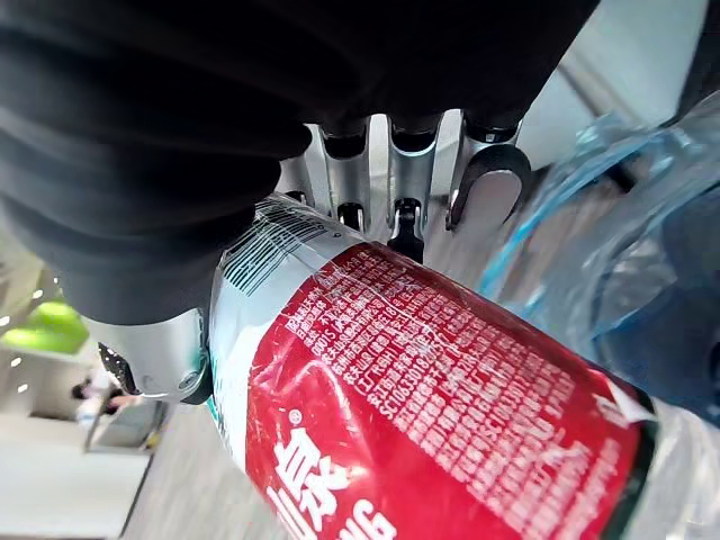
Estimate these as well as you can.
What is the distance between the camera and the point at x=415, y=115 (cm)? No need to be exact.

7

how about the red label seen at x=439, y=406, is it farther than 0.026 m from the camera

Yes

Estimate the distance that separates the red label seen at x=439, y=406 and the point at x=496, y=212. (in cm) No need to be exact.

7

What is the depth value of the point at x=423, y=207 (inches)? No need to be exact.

5

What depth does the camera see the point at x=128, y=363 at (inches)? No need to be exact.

3

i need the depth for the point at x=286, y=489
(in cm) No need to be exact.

7

